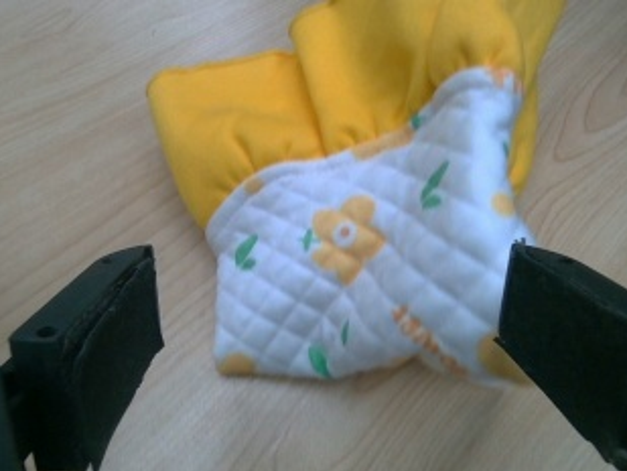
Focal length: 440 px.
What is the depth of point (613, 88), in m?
0.239
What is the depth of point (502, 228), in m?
0.120
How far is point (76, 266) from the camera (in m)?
0.192
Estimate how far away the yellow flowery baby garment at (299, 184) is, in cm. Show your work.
Actual span ≈ 12.5 cm
Edge pixels: (174, 180), (513, 191)
Apparent span = sqrt((513 - 174)^2 + (191 - 180)^2) = 339 px
Depth = focal length * actual span / apparent span = 440 * 12.5 / 339 = 16.2 cm
